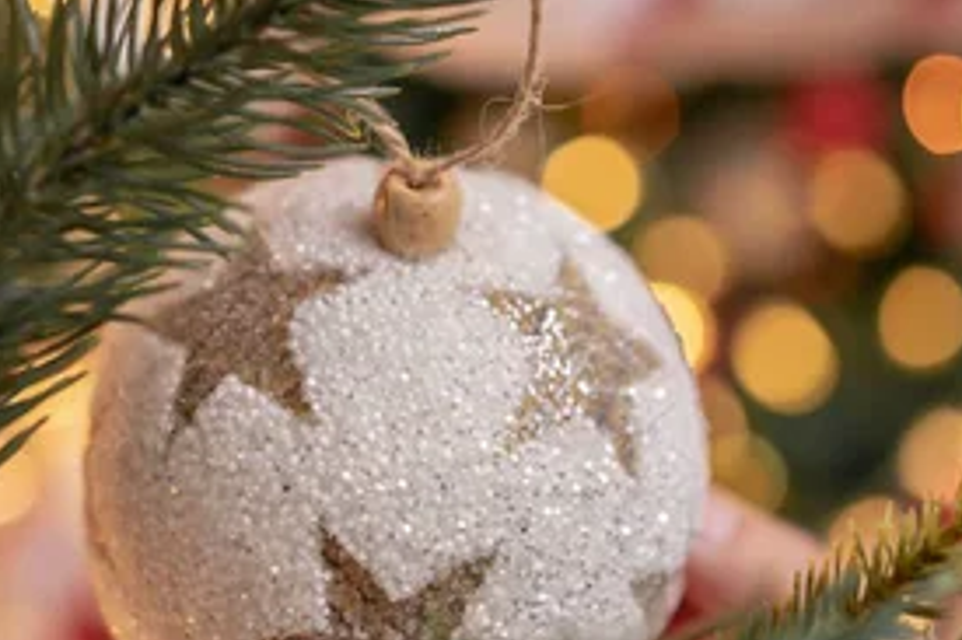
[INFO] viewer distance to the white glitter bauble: 34.9 centimeters
